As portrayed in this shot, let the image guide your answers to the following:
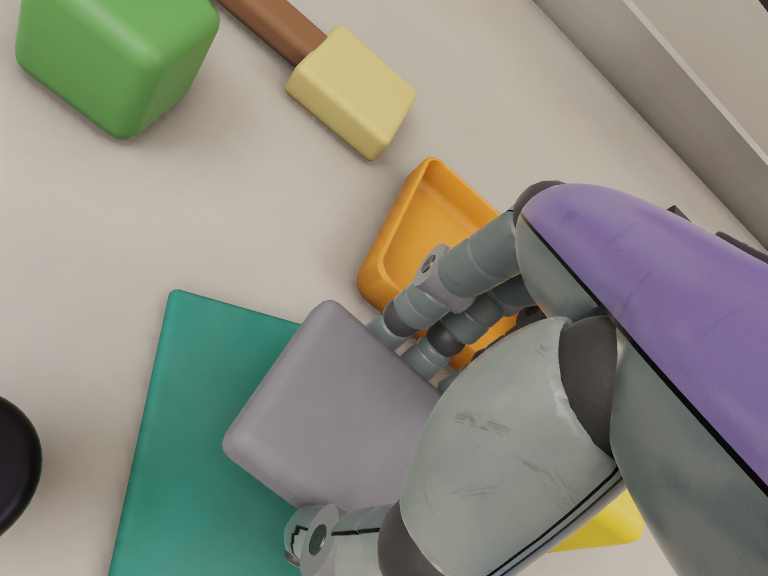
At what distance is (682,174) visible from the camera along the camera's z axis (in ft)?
2.040

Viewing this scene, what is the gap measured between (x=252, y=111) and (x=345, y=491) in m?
0.189

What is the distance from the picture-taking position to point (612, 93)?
1.969 ft

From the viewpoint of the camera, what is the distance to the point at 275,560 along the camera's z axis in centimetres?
17.8

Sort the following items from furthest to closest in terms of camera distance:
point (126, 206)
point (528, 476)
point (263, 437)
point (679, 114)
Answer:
point (679, 114) > point (126, 206) > point (263, 437) > point (528, 476)

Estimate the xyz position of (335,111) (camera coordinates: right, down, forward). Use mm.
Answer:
(-25, -90, 283)

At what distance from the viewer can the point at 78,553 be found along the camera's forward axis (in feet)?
0.503

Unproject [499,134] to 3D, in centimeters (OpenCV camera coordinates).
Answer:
(8.5, -11.3, 40.6)

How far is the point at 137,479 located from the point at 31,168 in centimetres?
11.3

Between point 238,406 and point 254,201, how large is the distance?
95 mm

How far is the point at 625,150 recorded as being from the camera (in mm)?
547

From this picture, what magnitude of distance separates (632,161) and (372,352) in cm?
46.6

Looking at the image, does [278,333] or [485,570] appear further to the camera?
[278,333]

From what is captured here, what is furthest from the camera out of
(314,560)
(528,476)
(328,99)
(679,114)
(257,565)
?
(679,114)

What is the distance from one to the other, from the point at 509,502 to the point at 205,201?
0.186 meters

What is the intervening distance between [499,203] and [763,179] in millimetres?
450

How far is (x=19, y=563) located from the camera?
14.5 cm

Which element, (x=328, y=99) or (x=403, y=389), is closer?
(x=403, y=389)

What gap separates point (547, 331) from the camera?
8.5 cm

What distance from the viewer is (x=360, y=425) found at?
16.5cm

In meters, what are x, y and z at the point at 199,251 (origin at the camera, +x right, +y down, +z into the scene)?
(-0.072, -0.014, 0.217)

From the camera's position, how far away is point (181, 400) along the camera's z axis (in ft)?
0.597

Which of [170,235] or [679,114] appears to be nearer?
[170,235]
